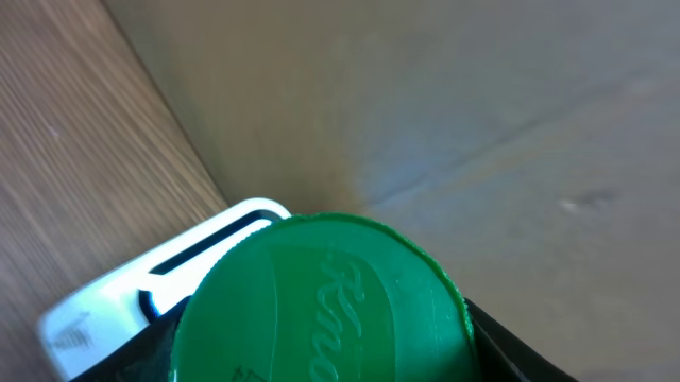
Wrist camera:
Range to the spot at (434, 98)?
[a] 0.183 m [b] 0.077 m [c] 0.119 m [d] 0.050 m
[a] 0.183 m
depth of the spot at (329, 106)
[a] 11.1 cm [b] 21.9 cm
[b] 21.9 cm
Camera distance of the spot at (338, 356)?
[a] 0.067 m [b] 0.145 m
[a] 0.067 m
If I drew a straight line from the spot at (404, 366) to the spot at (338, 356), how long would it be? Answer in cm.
1.3 cm
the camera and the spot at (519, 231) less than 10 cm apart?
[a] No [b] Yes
[a] No
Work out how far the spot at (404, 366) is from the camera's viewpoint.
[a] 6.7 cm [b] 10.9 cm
[a] 6.7 cm
